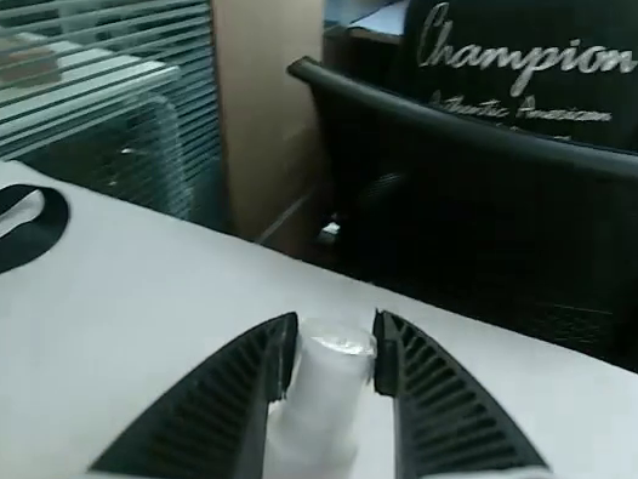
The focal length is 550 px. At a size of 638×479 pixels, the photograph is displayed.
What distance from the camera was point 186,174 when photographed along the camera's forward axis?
132.2 cm

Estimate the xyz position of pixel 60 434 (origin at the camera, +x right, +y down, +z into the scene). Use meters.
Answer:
(-0.190, 0.144, 0.415)

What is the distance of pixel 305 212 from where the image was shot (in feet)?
5.266

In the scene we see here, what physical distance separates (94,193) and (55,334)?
25.3cm

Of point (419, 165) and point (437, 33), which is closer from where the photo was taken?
point (419, 165)

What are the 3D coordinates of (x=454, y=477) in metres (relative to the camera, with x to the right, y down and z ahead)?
(0.020, 0.036, 0.081)

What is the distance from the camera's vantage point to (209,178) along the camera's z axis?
54.83 inches

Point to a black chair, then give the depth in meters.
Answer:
(499, 228), 0.573 meters

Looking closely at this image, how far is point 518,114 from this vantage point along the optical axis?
2.420ft

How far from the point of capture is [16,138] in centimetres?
92.9

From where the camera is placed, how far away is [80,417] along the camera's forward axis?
428mm

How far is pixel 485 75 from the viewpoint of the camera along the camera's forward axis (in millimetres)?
745

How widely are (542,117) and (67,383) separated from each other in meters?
0.639

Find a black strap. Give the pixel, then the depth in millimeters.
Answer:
(7,232), 573 millimeters

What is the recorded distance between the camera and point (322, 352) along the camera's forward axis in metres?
0.135

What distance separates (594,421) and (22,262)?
562 millimetres

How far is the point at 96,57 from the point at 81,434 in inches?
33.39

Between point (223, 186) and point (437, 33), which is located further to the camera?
point (223, 186)

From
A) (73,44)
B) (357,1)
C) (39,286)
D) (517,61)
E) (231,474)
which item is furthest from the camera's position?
(357,1)
